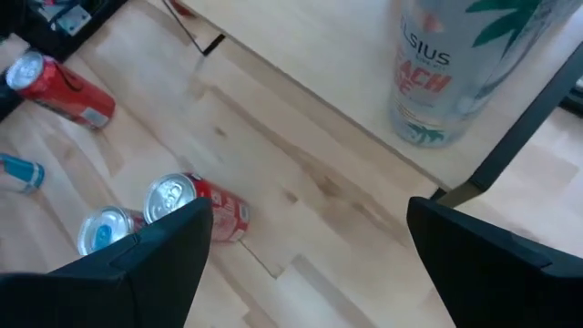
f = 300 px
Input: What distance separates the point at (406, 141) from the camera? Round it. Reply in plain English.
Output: Measured from the camera, the point at (406, 141) is 21cm away.
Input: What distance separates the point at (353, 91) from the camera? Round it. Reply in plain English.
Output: Measured from the camera, the point at (353, 91) is 23cm away.
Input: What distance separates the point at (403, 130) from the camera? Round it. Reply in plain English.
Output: Measured from the camera, the point at (403, 130) is 20cm away.
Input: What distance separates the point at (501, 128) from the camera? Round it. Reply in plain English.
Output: Measured from the camera, the point at (501, 128) is 20cm away.
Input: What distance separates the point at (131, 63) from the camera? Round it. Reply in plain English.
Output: Measured from the camera, the point at (131, 63) is 51cm away.
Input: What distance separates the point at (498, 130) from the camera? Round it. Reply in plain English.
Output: Measured from the camera, the point at (498, 130) is 20cm away.
